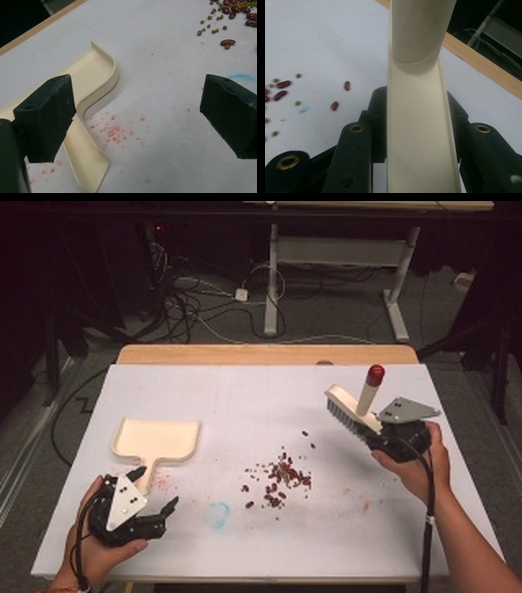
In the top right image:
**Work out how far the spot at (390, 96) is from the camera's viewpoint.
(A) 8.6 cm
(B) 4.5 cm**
A

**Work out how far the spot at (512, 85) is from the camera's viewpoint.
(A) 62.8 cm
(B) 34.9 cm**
B

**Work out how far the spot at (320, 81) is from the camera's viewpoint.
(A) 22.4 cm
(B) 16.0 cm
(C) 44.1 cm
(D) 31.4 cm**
A

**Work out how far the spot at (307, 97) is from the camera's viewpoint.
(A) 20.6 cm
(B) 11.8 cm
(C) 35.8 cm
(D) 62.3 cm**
A

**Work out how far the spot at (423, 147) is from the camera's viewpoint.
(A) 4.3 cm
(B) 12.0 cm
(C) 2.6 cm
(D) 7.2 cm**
D

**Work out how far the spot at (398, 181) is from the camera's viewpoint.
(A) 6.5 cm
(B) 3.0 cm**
A

